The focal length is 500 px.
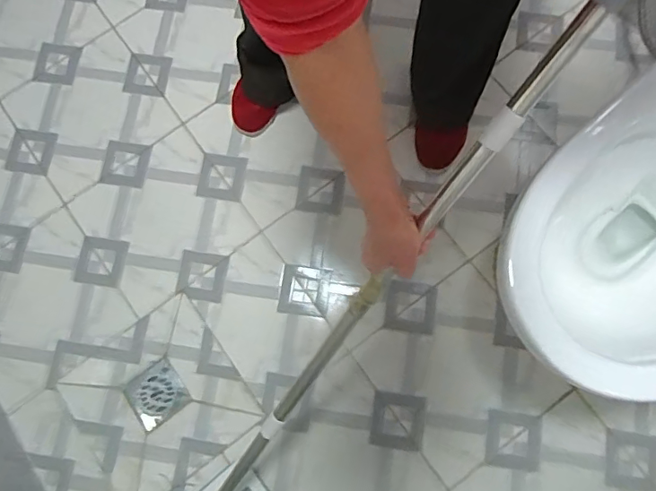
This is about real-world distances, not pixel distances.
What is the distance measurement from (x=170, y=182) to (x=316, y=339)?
45.0 centimetres

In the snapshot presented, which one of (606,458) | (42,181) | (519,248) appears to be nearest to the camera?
(519,248)

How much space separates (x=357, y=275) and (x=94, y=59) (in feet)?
2.54

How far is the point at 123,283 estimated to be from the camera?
1014mm

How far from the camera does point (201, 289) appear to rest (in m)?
1.03

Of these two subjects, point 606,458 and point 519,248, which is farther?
point 606,458

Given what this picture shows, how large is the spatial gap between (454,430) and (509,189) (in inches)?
19.10

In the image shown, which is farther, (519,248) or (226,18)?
(226,18)

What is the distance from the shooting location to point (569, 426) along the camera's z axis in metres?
0.94

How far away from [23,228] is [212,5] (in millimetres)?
638

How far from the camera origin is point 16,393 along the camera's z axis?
0.98 meters

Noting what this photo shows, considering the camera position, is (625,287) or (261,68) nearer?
(625,287)

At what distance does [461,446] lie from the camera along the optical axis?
95.0 cm

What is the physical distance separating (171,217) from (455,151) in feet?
1.98

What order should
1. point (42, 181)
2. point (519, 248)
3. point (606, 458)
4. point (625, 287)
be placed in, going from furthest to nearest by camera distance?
point (42, 181), point (606, 458), point (625, 287), point (519, 248)

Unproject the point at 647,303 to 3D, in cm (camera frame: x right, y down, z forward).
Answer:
(49.4, 8.7, 78.1)

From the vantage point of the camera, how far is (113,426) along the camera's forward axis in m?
0.97

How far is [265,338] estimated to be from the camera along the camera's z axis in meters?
1.00

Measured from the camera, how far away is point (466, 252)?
102.8 cm

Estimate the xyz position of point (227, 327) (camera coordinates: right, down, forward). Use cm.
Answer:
(-19.9, 15.9, 100.7)

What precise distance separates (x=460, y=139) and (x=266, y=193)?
1.370 feet

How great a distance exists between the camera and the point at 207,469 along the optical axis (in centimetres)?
95.6

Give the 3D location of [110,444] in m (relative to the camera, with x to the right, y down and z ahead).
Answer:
(-0.405, 0.369, 0.966)
